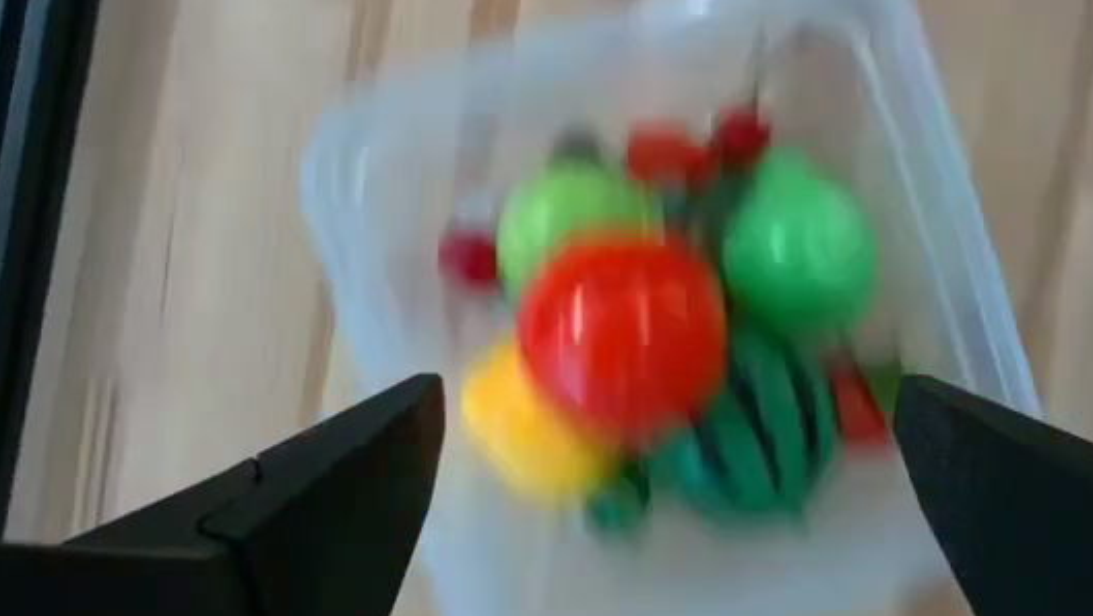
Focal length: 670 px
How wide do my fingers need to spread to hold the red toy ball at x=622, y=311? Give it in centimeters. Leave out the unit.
5.6
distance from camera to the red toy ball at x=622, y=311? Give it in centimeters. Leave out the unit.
17.1
